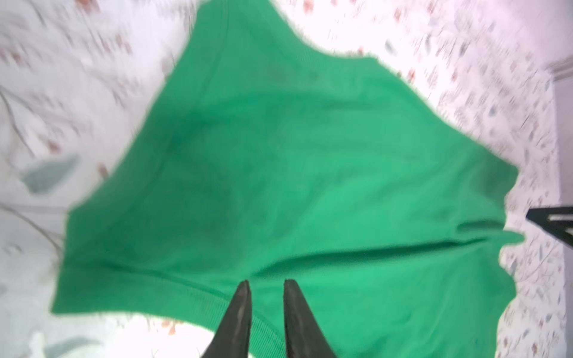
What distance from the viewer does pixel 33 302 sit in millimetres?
121

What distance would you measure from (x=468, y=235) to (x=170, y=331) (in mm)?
365

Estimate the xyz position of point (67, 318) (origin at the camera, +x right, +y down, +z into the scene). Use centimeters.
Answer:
(-12.8, 8.3, 12.6)

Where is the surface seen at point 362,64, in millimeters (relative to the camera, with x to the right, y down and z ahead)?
(110, -127, 241)

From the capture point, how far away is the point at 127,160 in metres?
0.14

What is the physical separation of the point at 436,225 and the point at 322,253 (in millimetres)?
173

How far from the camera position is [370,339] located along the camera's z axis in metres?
0.21

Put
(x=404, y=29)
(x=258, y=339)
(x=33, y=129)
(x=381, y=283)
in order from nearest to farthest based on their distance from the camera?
(x=33, y=129) < (x=258, y=339) < (x=381, y=283) < (x=404, y=29)

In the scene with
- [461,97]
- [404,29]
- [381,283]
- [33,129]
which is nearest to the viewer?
[33,129]

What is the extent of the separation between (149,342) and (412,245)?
27.1cm

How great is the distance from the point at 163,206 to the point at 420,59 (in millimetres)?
375

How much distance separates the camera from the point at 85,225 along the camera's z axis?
132 millimetres

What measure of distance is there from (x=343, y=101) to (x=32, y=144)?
25.7cm

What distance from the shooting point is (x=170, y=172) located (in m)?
0.15

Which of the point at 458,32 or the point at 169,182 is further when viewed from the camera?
the point at 458,32

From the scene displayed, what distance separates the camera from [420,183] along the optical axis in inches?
10.00

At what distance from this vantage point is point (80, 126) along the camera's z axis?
137mm

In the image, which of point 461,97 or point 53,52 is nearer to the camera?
point 53,52

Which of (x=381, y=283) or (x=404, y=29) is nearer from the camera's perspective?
(x=381, y=283)

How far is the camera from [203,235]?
150 mm

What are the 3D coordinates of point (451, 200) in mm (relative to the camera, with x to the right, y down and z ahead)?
(246, 30, 273)

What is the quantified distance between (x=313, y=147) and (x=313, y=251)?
91 millimetres

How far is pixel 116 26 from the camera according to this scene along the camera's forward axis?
15.1 centimetres
